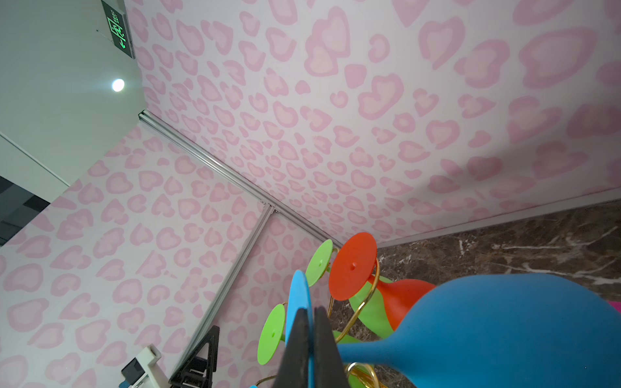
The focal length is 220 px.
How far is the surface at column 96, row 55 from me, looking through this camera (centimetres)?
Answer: 175.6 cm
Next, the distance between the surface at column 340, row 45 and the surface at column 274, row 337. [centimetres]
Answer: 45.3 cm
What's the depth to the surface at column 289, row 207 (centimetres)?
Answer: 91.6 cm
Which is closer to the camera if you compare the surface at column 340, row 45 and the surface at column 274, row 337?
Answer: the surface at column 274, row 337
